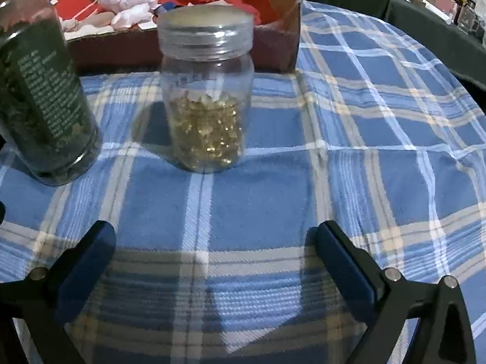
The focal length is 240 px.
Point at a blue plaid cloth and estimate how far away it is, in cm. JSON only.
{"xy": [214, 294], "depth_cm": 9.2}
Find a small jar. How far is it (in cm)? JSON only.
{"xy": [206, 44], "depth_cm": 8.3}
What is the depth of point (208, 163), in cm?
12.8
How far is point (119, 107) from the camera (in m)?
0.16
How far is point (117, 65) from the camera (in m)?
0.19
